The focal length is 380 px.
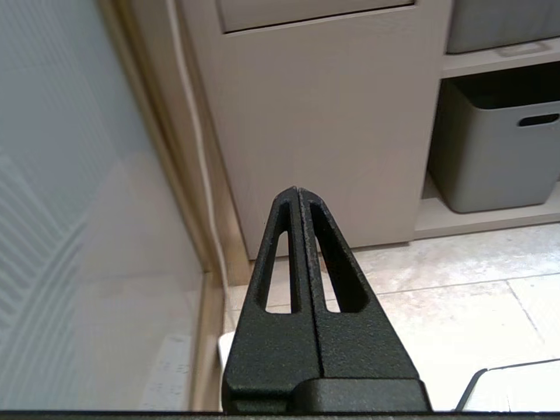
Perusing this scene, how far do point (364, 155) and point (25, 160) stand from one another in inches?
23.51

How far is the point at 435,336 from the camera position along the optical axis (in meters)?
0.794

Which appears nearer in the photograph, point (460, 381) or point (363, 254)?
point (460, 381)

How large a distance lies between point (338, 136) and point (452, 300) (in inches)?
17.63

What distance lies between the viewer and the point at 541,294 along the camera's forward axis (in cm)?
83.6

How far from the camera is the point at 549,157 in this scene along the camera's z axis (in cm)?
85.5

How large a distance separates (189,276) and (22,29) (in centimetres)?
49.9

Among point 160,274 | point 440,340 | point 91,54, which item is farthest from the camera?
point 440,340

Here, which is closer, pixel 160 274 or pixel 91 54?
pixel 91 54

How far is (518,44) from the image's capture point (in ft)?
2.341

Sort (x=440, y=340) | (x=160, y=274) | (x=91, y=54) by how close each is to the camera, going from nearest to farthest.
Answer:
(x=91, y=54), (x=160, y=274), (x=440, y=340)

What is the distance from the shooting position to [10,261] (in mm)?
279

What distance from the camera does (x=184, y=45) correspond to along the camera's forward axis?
0.572 meters

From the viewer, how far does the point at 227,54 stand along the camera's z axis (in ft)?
2.008

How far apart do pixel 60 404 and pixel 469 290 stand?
0.818 metres

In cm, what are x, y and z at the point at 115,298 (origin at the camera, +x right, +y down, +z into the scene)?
(-19.2, 10.3, 43.4)

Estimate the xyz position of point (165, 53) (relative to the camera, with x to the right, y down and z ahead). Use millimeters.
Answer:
(-175, -237, 571)

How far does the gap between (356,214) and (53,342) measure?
0.675m

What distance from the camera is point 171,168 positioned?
65.8 centimetres

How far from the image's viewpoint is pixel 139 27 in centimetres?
54.3

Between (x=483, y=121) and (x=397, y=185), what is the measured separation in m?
0.207

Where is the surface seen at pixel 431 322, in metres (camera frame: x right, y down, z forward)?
(0.319, 0.239, 0.818)

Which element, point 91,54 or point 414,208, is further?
point 414,208
